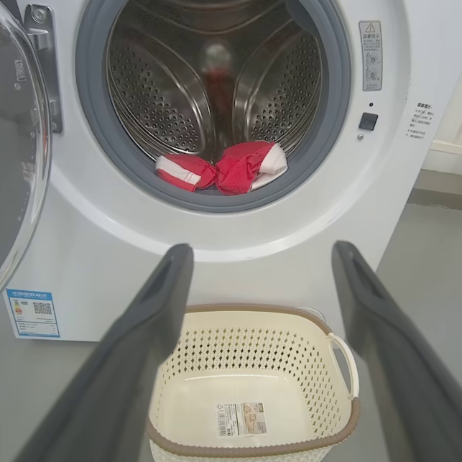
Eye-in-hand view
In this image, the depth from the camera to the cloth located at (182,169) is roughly 53 centimeters.
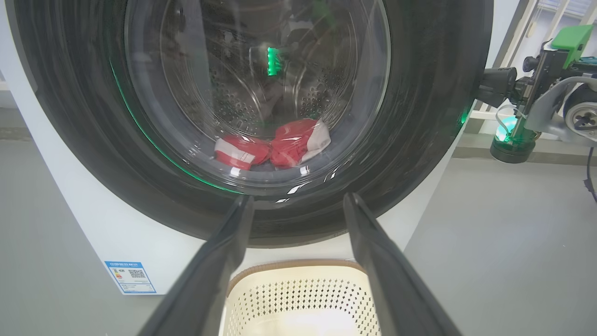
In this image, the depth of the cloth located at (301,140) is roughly 39 centimeters.
